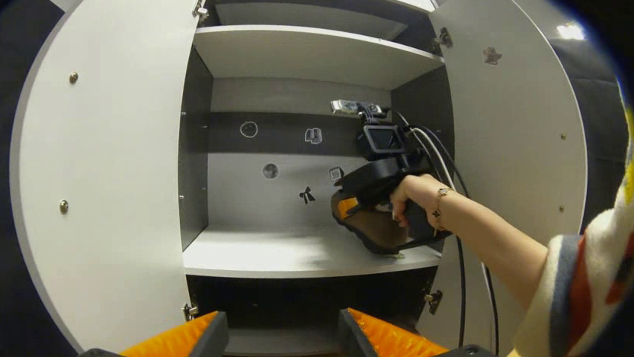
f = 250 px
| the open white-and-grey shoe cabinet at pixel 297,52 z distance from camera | 45.5 cm |
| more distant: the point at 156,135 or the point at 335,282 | the point at 335,282 |
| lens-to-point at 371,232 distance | 39.2 cm |
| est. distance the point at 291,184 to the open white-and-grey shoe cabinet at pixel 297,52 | 37.0 cm |
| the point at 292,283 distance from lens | 59.2 cm |
